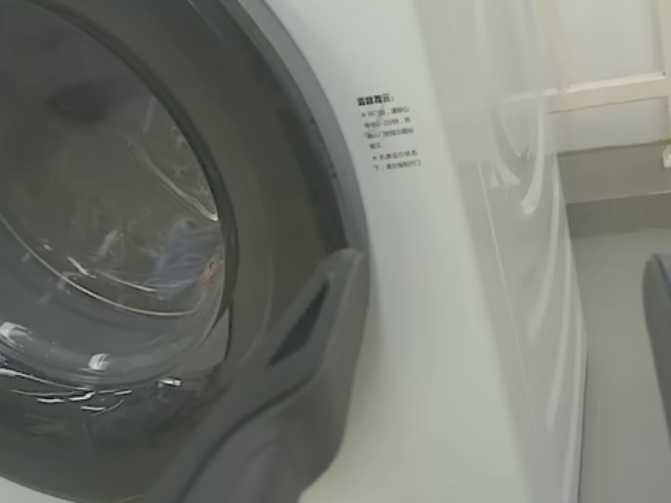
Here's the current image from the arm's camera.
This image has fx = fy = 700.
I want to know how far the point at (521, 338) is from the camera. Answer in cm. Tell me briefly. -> Roughly 50.8 cm from the viewpoint.
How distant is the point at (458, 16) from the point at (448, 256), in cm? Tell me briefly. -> I'd say 15.6 cm.
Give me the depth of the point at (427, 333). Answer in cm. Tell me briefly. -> About 46.5 cm.
